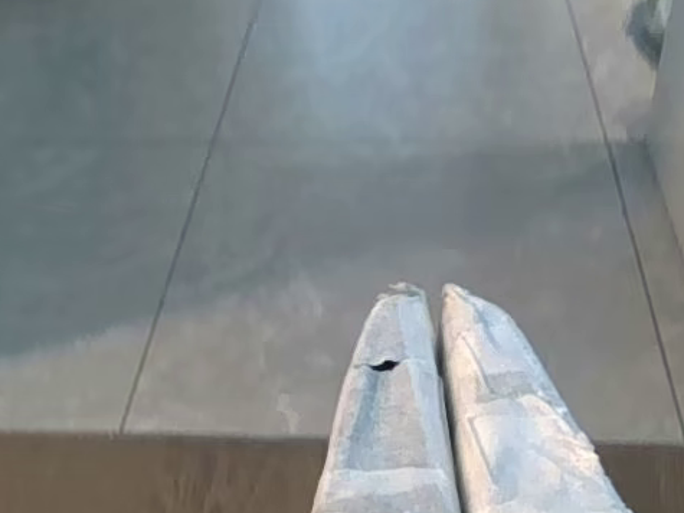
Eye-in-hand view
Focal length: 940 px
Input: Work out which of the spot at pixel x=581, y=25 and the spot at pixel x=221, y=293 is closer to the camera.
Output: The spot at pixel x=221, y=293
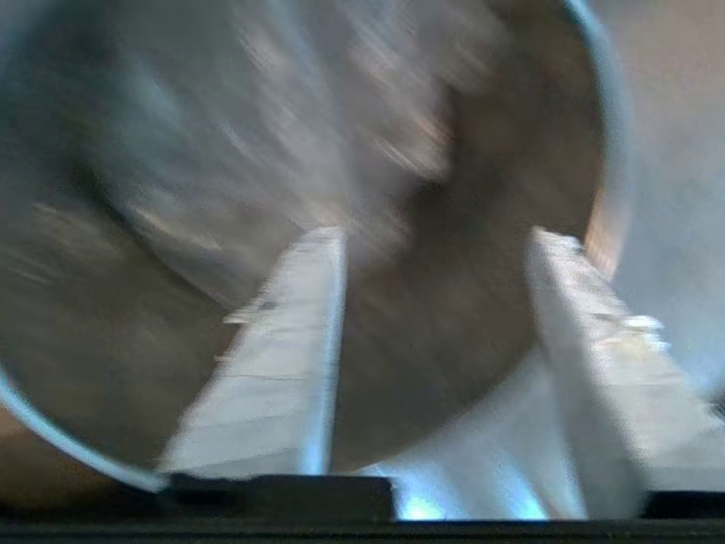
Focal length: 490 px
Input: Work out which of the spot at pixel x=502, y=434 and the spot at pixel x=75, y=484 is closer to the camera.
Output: The spot at pixel x=75, y=484
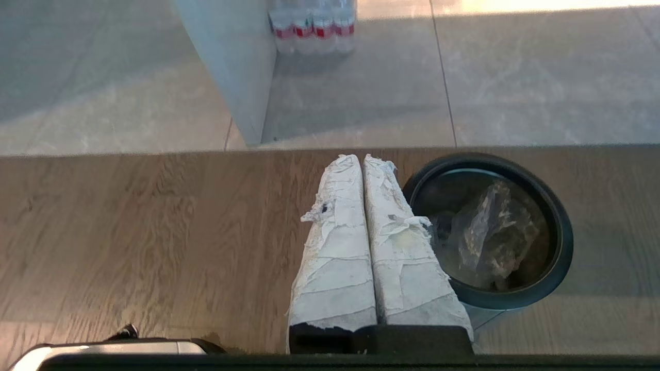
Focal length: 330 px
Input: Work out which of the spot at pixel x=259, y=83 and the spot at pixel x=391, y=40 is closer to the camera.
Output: The spot at pixel x=259, y=83
